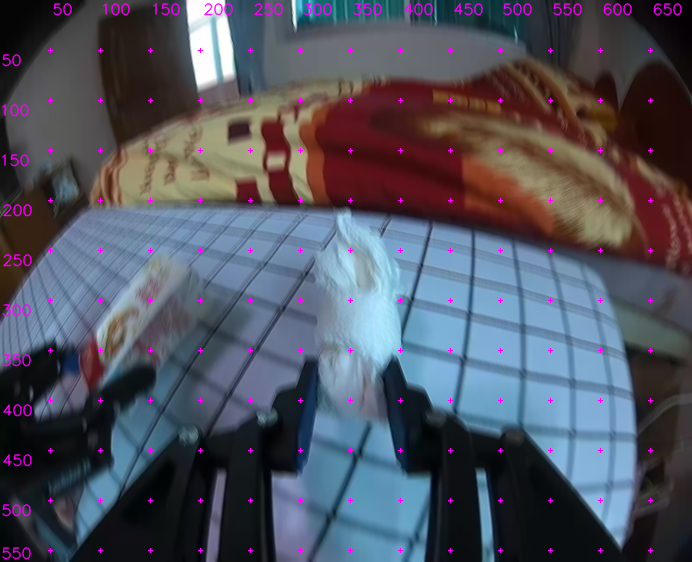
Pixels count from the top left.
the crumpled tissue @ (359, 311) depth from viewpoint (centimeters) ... 11.2
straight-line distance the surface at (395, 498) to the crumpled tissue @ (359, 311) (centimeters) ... 10.0
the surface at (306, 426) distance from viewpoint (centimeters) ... 8.0
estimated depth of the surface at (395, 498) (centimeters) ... 10.8
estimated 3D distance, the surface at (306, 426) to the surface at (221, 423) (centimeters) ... 9.7
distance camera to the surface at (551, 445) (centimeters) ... 10.9
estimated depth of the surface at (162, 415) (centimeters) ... 14.2
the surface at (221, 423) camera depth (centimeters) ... 14.1
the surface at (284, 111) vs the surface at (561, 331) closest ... surface at (561, 331)
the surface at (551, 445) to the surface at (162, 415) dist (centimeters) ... 26.0
